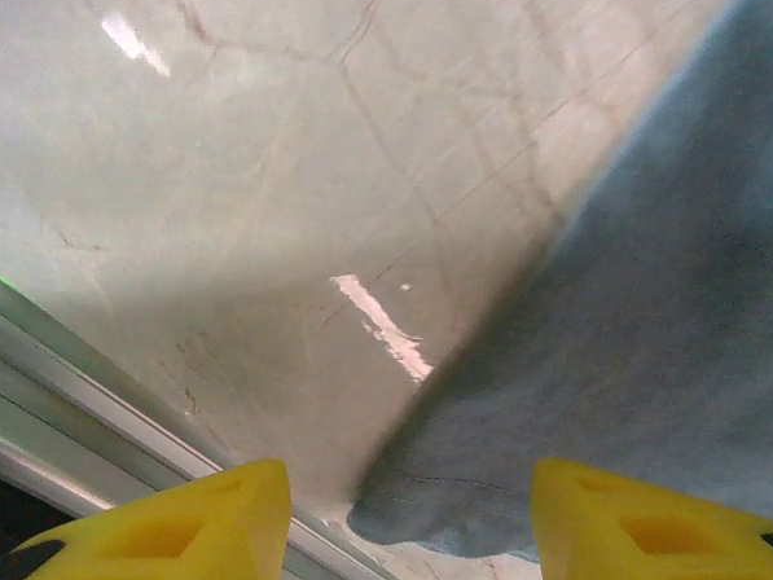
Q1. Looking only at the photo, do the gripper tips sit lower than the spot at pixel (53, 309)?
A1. Yes.

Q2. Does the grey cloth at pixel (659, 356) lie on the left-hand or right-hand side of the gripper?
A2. Right.

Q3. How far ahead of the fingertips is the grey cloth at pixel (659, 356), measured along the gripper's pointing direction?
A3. 21 mm.

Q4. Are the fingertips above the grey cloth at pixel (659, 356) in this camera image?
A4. No.

